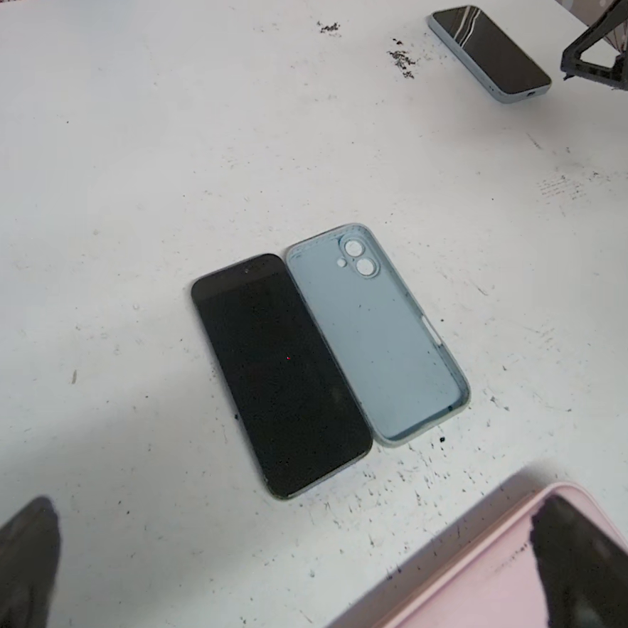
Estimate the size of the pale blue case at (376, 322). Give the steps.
True size ~ 15.3 cm
Edges: (328, 231), (430, 426)
Apparent size = sqrt((430 - 328)**2 + (426 - 231)**2) = 220 px
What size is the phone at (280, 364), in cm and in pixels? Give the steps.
True size ~ 14.7 cm
Edges: (240, 262), (325, 477)
Apparent size = sqrt((325 - 240)**2 + (477 - 262)**2) = 231 px
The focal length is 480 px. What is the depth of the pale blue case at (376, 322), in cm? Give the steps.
Distance from the camera = focal length * true size / apparent size = 480 * 15.3 / 220 = 33.4 cm
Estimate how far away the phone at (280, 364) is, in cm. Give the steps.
Distance from the camera = focal length * true size / apparent size = 480 * 14.7 / 231 = 30.5 cm
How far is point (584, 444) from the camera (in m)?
0.315
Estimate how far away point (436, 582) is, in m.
0.249
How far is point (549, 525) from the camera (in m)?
0.089
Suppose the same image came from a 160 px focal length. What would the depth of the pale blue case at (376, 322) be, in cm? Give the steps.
Distance from the camera = focal length * true size / apparent size = 160 * 15.3 / 220 = 11.1 cm
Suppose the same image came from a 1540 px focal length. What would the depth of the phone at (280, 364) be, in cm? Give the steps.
Distance from the camera = focal length * true size / apparent size = 1540 * 14.7 / 231 = 98.0 cm
